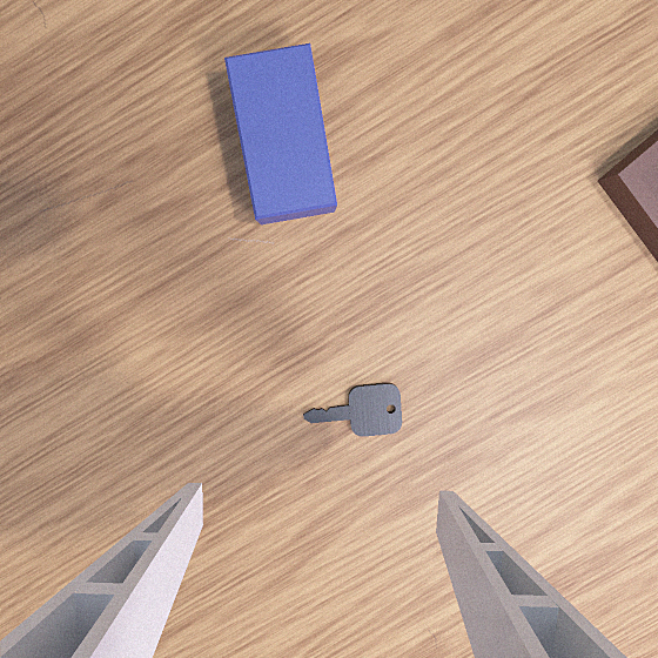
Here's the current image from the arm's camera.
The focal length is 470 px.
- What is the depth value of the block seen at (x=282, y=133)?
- 164 mm.
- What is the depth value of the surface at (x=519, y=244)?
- 195 mm.
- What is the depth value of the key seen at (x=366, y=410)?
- 198 mm.
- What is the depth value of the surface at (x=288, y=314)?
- 195 mm.
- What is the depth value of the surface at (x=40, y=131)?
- 182 mm.
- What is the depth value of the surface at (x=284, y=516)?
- 206 mm.
